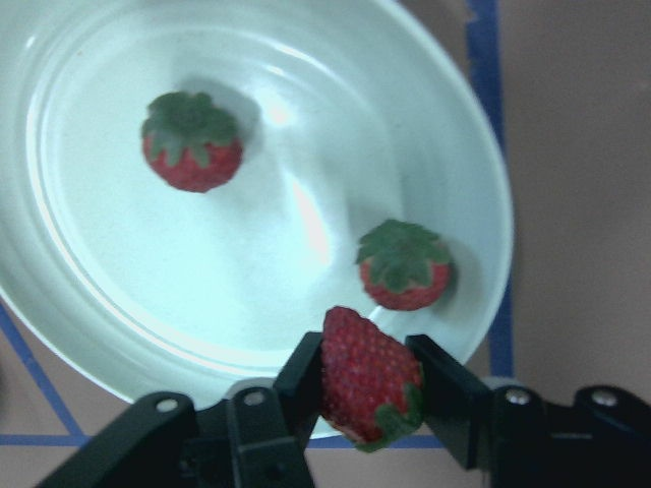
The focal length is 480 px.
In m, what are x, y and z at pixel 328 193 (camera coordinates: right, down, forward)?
(-0.002, -0.018, 0.175)

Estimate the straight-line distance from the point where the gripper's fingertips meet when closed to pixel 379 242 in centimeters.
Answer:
3.9

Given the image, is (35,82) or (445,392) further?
(35,82)

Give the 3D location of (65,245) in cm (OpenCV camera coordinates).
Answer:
(-11.3, 0.1, 20.0)

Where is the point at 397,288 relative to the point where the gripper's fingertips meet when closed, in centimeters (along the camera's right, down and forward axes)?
(1.0, -2.3, 0.2)

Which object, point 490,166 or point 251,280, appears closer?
point 490,166

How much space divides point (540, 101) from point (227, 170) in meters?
0.106

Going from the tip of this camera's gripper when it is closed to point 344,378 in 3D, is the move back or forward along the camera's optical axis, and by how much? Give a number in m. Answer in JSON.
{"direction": "back", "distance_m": 0.036}

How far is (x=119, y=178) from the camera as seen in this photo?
0.605 ft

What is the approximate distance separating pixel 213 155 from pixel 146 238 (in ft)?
0.205

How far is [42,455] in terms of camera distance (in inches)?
11.90

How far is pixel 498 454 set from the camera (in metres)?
0.083

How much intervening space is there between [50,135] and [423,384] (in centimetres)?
15.9

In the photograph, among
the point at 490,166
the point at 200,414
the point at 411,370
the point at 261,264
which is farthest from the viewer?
the point at 261,264

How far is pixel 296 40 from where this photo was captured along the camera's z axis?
146 millimetres

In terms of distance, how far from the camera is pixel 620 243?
0.176m

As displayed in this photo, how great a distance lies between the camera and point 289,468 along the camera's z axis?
80mm

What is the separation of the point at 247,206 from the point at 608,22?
0.134 m

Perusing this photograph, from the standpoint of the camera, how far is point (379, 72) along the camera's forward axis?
5.68 inches

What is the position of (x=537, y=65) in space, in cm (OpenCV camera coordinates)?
(6.5, -5.6, 15.1)

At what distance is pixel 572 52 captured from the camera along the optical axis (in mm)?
148

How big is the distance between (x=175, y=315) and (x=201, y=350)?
0.068 ft

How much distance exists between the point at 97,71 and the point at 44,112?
2.7 centimetres

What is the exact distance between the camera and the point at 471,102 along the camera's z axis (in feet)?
0.464

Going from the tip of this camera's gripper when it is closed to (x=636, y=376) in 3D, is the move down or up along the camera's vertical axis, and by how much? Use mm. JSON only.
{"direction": "down", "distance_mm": 20}

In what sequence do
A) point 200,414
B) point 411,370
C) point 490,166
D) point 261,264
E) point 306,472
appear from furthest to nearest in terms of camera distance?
point 261,264 > point 490,166 > point 411,370 > point 200,414 > point 306,472

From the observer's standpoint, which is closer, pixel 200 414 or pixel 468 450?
pixel 468 450
